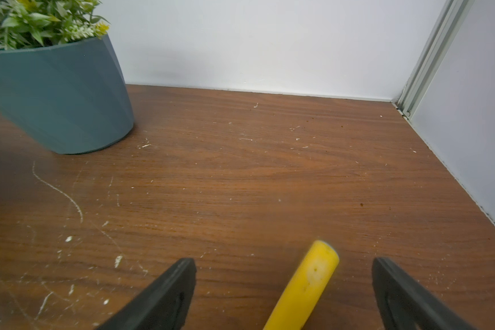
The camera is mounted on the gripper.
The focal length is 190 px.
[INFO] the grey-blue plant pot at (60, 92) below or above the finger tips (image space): Above.
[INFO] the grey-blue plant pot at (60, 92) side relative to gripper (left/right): Left.
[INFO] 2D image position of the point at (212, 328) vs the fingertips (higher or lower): Lower.
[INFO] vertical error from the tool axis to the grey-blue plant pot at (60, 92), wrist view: 0.057 m up.
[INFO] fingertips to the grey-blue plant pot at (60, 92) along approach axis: 0.151 m.
